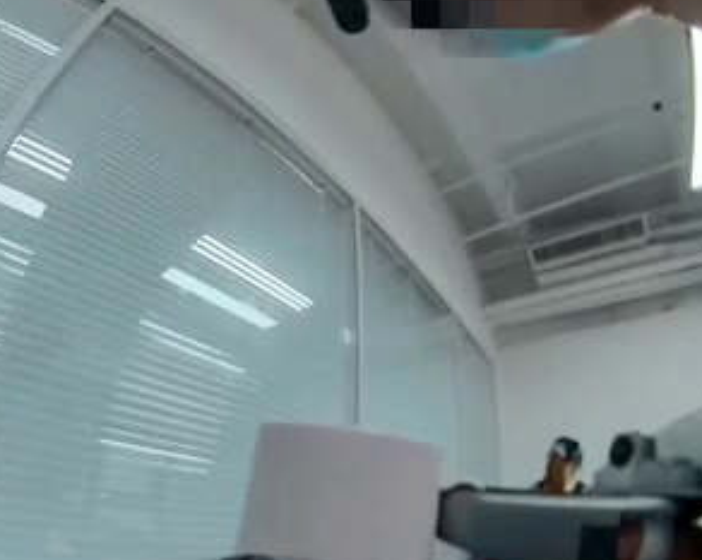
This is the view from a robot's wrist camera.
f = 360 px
- How far would I have to move to get from the spot at pixel (405, 152) to the spot at pixel (126, 380) in a straight line, in feet?
- 9.1 feet
- how far away is the spot at pixel (513, 306) from the camera in this shot
Give it in feet.
- 12.0 feet
- Please estimate how far the spot at pixel (133, 174) lies from the spot at pixel (472, 433). Give it in feet.
- 8.4 feet
- does the spot at pixel (126, 380) sit further than 0.9 feet away from the lens
- Yes
- How far is the spot at pixel (70, 299) to the spot at pixel (513, 306), in feet?
- 12.3 feet
- The spot at pixel (443, 236) is how far from the camera, in feet?
- 10.2 feet
- Find the depth of the spot at pixel (70, 299). Give it in feet.
- 1.9 feet
- Can you tell how much farther the camera is from the spot at pixel (405, 152) than from the spot at pixel (472, 433), in feet?
- 1.5 feet
